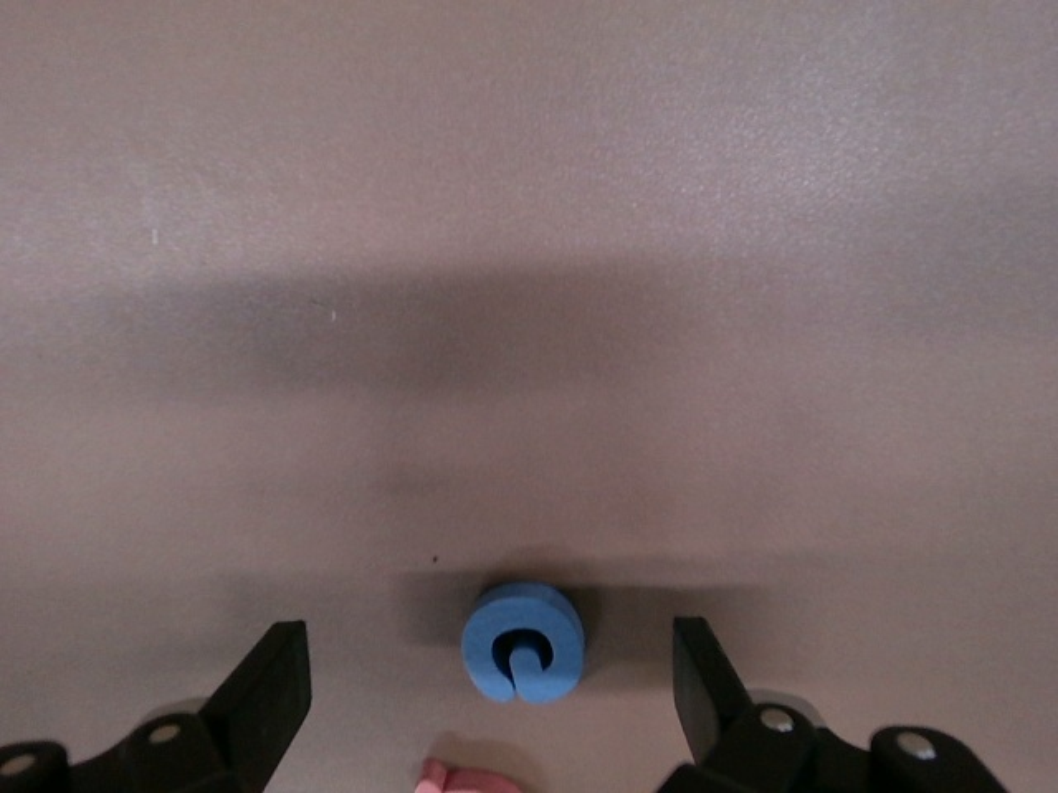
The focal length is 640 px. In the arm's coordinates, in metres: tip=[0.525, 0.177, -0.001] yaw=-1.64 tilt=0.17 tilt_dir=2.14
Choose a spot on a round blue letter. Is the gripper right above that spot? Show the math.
Round blue letter: pixel (523, 640)
Spot straight below the gripper: (490, 631)
Error right in the picture ≈ 0.009 m
Error up in the picture ≈ 0.000 m
Picture right, in the arm's axes = (cos(yaw), sin(yaw)) = (cos(-1.64), sin(-1.64)) = (-0.069, -0.998)
Picture up, in the arm's axes = (-sin(yaw), cos(yaw)) = (0.998, -0.069)
Move = error right × picture right + error up × picture up = 0.009 × (-0.069, -0.998) + 0.000 × (0.998, -0.069) = (-0.001, -0.009) m
Target = tip + move = (0.525, 0.177) + (-0.001, -0.009) = (0.524, 0.168) m
Distance to move = √((-0.001)² + (-0.009)²) = 0.009 m
Lined up (within 0.02 m)? 0.009 < 0.02, so yes
